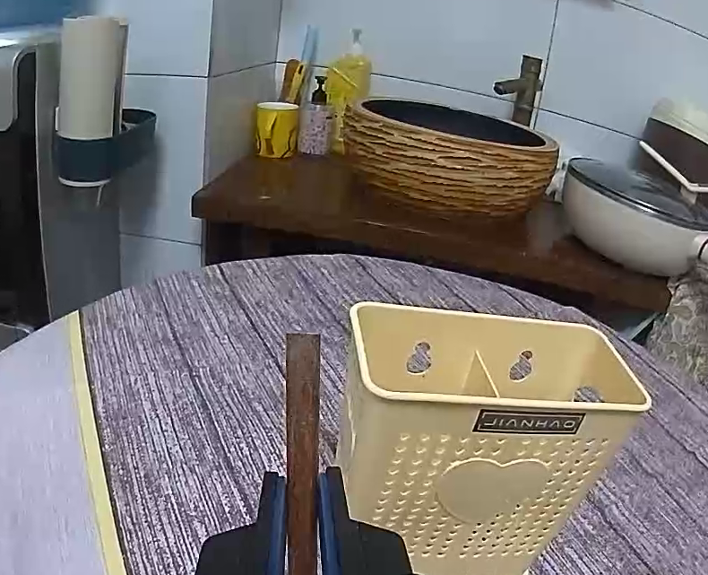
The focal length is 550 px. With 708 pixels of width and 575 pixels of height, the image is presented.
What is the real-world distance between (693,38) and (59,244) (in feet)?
4.421

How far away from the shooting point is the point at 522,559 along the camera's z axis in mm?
285

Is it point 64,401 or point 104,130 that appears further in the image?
point 104,130

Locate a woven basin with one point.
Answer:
[447, 163]

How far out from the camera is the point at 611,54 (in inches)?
41.38

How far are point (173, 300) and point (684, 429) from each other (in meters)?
0.534

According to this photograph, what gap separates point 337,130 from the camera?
43.03 inches

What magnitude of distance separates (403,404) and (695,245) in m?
0.754

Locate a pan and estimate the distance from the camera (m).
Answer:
[641,210], 0.748 m

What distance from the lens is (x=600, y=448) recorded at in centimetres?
23.8

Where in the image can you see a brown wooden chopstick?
(301,406)

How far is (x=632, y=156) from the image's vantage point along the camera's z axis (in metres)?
1.142

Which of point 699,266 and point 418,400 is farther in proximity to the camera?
point 699,266

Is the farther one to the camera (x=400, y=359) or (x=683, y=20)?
(x=683, y=20)

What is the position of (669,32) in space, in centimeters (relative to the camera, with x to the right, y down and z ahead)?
(72.1, -58.8, 100.0)

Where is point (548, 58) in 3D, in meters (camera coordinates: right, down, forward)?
(0.431, -0.504, 1.080)

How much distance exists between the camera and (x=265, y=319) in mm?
524

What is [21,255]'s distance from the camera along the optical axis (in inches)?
26.71

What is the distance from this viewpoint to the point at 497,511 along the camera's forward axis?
0.831 ft

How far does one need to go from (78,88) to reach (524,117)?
2.756 ft

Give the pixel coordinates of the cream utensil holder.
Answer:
(488, 450)
